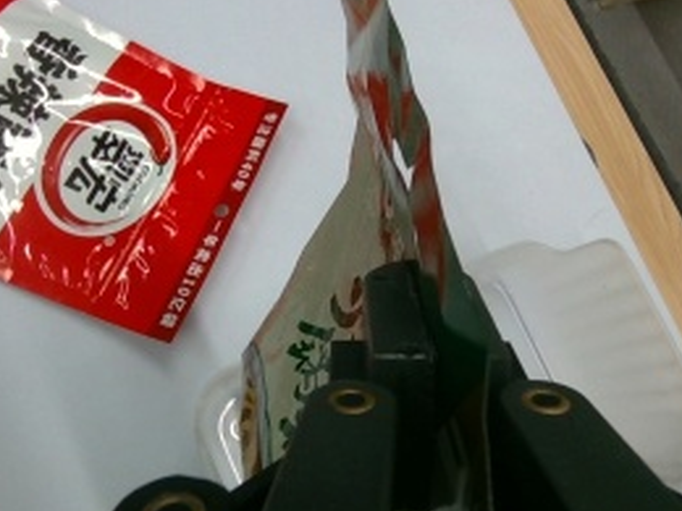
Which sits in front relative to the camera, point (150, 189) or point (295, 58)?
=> Point (150, 189) is closer.
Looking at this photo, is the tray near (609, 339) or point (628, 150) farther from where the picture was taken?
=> Point (628, 150), I'd say.
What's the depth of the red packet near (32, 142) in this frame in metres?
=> 0.303 m from the camera.
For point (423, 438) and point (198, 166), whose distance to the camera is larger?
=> point (198, 166)
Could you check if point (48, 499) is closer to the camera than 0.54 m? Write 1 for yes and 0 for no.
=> 1
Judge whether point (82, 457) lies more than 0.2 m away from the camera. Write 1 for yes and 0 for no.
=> 1
